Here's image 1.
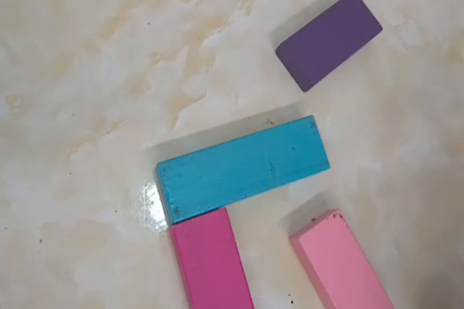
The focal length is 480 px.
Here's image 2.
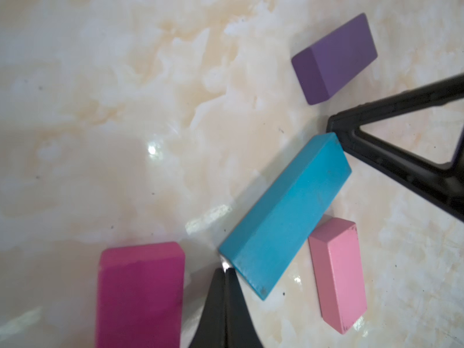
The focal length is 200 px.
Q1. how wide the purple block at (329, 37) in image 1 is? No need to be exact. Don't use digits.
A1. Three centimetres

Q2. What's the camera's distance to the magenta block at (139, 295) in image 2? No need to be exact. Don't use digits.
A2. Seven centimetres

